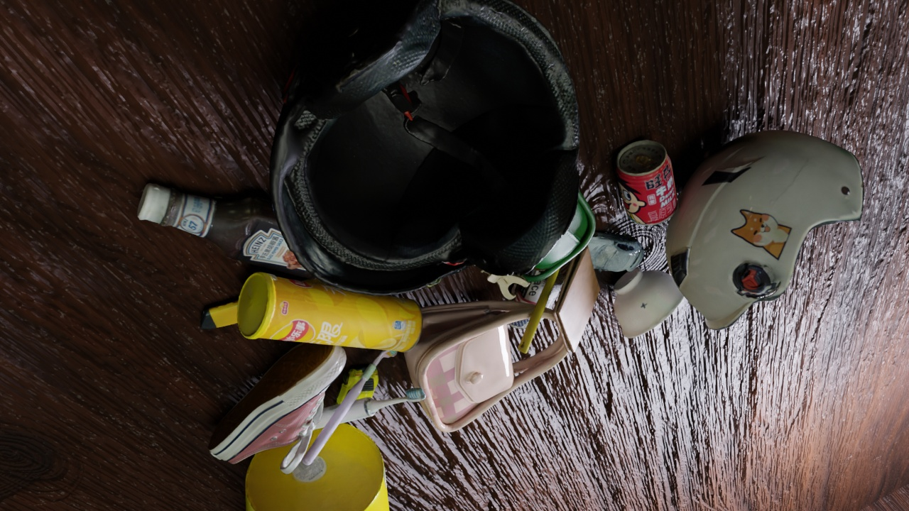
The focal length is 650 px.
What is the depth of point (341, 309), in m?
0.720
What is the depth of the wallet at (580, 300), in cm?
86.1
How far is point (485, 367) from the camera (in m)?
0.855
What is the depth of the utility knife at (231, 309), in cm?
76.0
